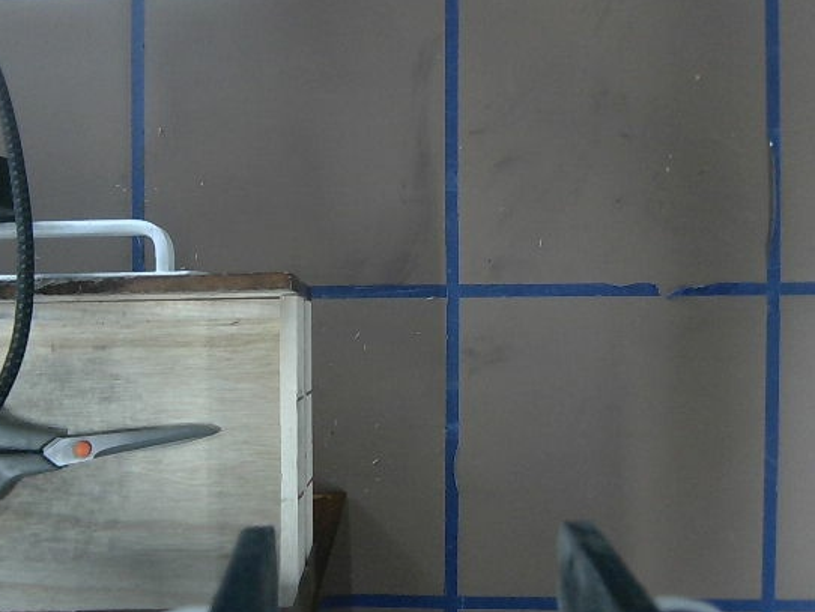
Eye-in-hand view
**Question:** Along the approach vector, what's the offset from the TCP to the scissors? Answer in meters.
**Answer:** 0.257 m

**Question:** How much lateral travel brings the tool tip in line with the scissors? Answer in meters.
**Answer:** left 0.226 m

